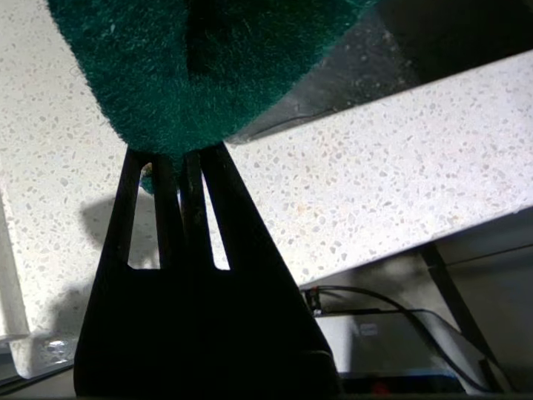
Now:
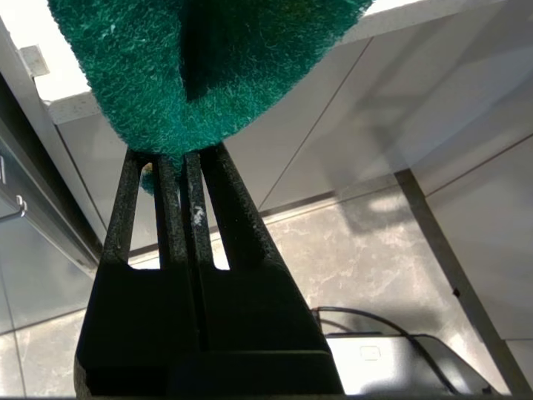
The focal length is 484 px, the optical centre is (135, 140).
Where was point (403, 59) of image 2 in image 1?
hidden
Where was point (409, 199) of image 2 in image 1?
[432, 265]
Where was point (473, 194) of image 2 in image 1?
[508, 280]
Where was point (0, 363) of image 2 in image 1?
out of view
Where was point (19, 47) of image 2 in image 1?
out of view
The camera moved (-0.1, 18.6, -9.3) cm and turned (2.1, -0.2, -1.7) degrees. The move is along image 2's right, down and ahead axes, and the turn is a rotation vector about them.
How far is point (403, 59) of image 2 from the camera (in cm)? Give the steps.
Same point in image 1: hidden, so can't triangulate
Depth ≈ 57.0 cm
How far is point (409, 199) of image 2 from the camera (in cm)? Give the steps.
Same point in image 1: (432, 265)
Lens distortion: small
With the camera's turn undone = (432, 265) rotated by (-2.1, 0.2, 1.7) degrees = (433, 293)
Disparity in y = 293 − 199 = 94 px
Pixels from centre = 293 − 140 = 153 px
Depth = (focal length × move down − pixels from centre × move ahead) / disparity = (484 × 18.6 − 153 × (-9.3)) / 94 = (9002.4 − (-1422.9)) / 94 = 10425.3 / 94 = 110.9 cm
